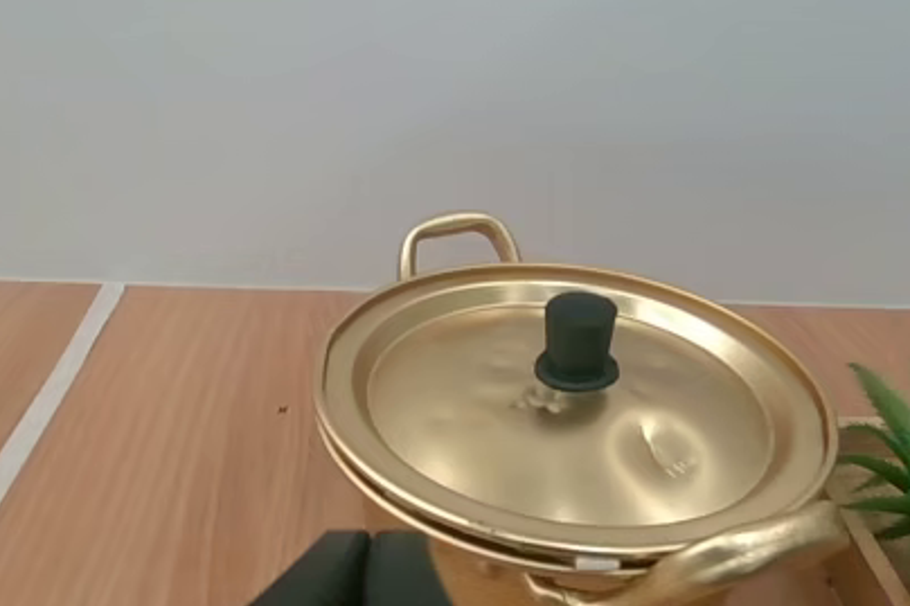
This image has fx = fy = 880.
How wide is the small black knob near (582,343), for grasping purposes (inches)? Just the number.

0.8

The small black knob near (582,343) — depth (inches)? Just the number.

10.8

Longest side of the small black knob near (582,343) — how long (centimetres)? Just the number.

3.2

